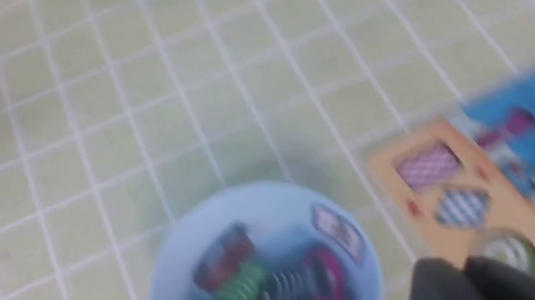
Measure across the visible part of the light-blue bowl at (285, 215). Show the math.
Real span ≈ 12.3 cm
Edges: (151, 295), (382, 295)
Span in the image = 382 − 151 = 231 px
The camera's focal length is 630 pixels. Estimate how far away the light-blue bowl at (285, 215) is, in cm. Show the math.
Depth = focal length × real span / span in the image = 630 × 12.3 / 231 = 33.5 cm
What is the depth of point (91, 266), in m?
0.41
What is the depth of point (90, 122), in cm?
46.8
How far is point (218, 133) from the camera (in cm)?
44.3
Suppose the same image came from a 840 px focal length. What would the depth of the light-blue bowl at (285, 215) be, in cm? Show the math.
Depth = focal length × real span / span in the image = 840 × 12.3 / 231 = 44.7 cm
